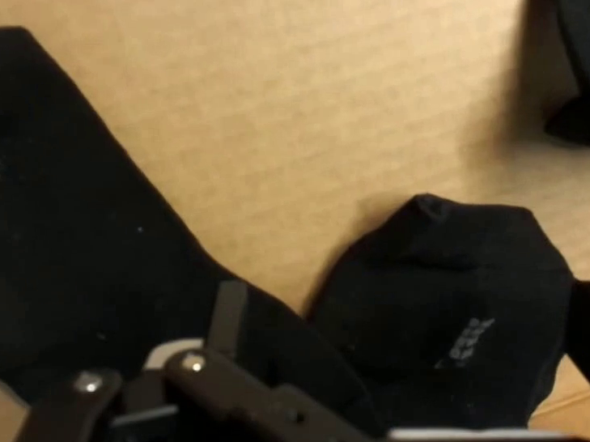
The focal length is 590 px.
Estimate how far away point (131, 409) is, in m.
0.11
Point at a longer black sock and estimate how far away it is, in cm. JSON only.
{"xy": [37, 231], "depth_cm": 17.7}
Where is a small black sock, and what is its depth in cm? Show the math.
Location: (458, 278)
Edges: (368, 389), (554, 246)
Size in pixels = √((554 − 368)² + (389 − 246)²) = 235 px
True size ≈ 8.1 cm
Depth = focal length × true size / size in pixels = 590 × 8.1 / 235 = 20.3 cm
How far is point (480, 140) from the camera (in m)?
0.20
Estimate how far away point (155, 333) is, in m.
0.19
